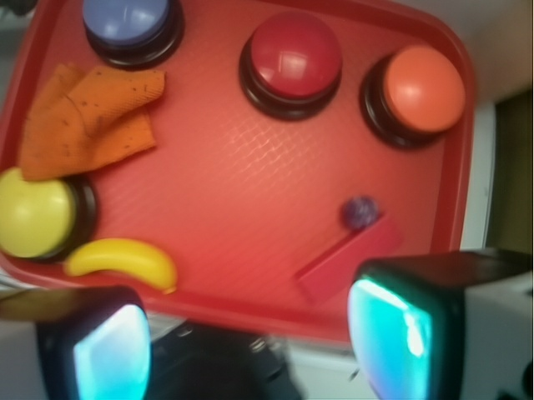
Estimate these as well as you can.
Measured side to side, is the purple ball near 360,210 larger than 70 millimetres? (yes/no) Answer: no
